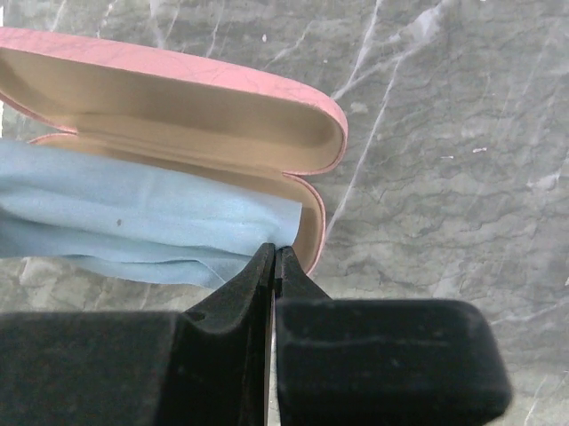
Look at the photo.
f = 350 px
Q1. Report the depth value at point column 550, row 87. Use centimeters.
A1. The camera is 17.9 cm from point column 550, row 87.

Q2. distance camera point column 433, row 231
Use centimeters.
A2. Maybe 18.6 cm.

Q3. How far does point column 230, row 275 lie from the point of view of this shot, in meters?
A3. The camera is 0.147 m from point column 230, row 275.

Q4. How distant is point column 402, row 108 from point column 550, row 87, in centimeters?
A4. The distance is about 7.7 cm.

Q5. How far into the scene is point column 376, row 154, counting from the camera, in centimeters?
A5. 18.5 cm from the camera.

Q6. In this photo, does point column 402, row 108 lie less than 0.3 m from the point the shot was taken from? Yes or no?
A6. yes

